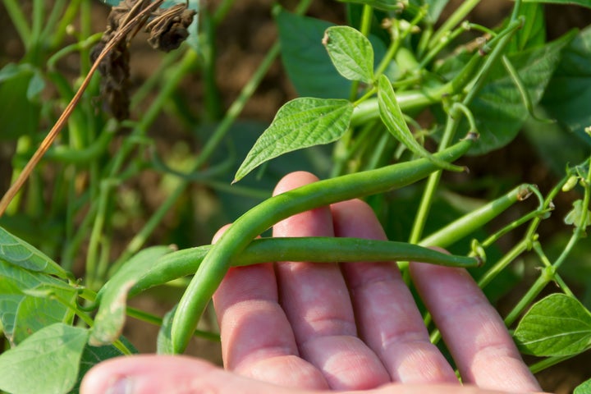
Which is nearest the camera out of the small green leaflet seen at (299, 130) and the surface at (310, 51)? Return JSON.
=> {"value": "small green leaflet seen at (299, 130)"}
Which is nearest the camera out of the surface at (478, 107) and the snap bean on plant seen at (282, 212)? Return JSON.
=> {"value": "snap bean on plant seen at (282, 212)"}
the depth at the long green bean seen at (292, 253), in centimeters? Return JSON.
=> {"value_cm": 31.5}
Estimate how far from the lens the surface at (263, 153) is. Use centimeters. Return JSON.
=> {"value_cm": 29.0}
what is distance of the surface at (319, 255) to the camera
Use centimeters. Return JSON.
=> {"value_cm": 31.8}
